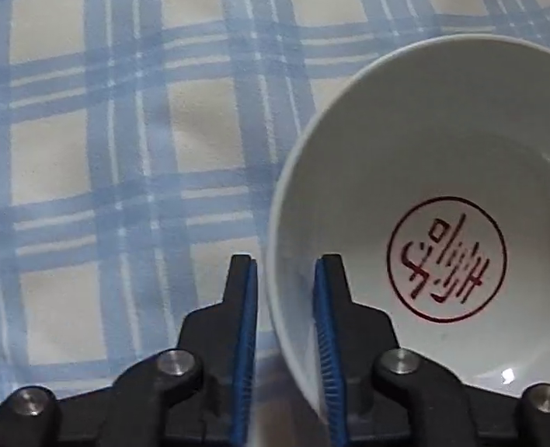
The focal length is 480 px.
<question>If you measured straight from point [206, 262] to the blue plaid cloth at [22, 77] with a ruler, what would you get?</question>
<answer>around 92 millimeters</answer>
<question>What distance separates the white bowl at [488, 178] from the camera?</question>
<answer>around 144 millimeters</answer>
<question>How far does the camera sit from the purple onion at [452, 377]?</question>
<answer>not visible</answer>
